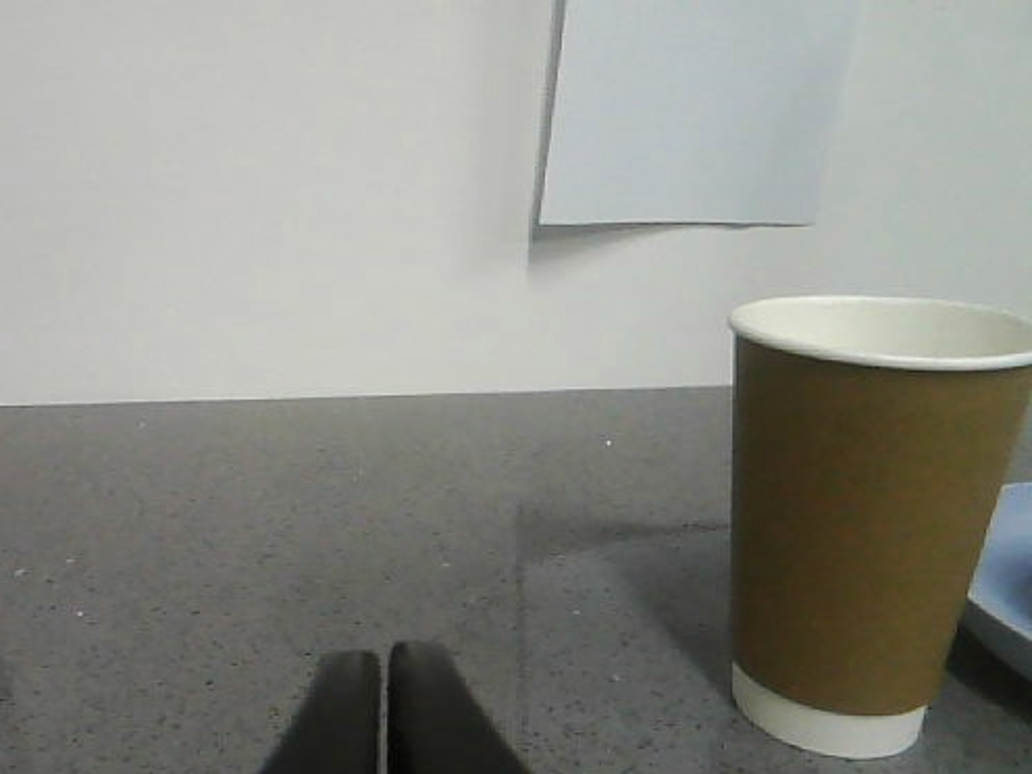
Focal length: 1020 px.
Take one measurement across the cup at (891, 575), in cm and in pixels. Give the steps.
Physical size ≈ 14.8 cm
Opposite edges: (891, 298), (891, 754)
Size in the image = 754 - 298 = 456 px
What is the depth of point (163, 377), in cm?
69.3
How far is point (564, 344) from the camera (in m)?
0.716
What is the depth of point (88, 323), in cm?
67.4
